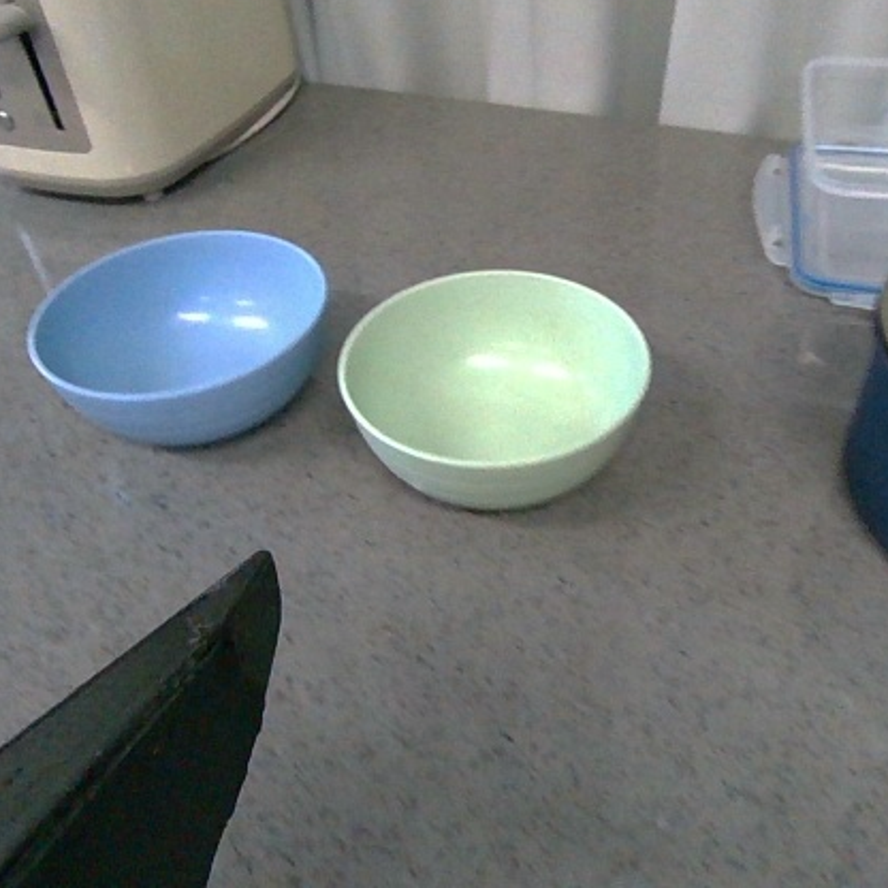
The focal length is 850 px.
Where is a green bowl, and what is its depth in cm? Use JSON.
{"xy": [496, 385], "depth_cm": 41.5}
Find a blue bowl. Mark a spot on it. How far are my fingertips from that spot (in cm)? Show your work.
Where the fingertips would meet: pixel (609, 577), depth ≈ 10.0 cm
Blue bowl: pixel (180, 342), depth ≈ 43.5 cm
Forward = object depth − fingertip depth = 43.5 − 10.0 = 33.5 cm
Right of the fingertips ≈ -19.4 cm
Down from the fingertips ≈ -4.5 cm
Distance = √(forward² + right² + down²) = √(33.5² + (-19.4)² + (-4.5)²) = 39.0 cm
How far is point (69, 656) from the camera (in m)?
0.311
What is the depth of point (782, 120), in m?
0.665
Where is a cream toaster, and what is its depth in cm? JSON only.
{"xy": [99, 1], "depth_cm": 48.7}
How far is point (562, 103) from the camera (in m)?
0.700
